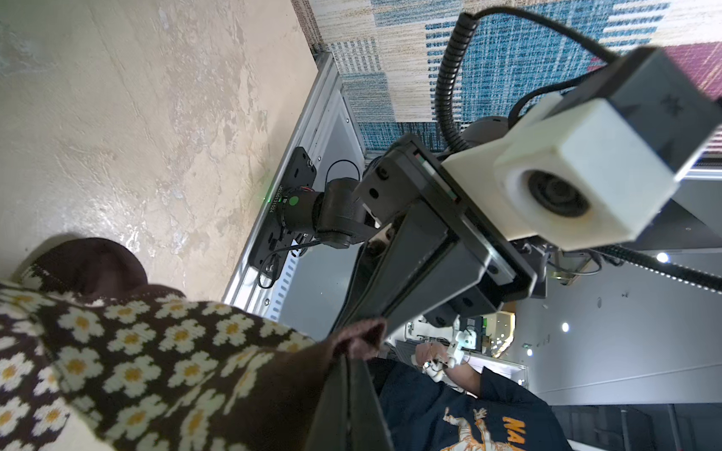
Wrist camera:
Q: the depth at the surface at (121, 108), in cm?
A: ~22.1 cm
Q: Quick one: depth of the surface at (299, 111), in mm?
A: ~441 mm
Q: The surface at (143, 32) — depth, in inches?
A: ~9.0 in
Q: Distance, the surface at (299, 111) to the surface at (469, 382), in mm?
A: ~1048 mm
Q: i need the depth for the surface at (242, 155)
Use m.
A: ~0.342 m
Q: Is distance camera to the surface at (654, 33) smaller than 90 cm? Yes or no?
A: yes
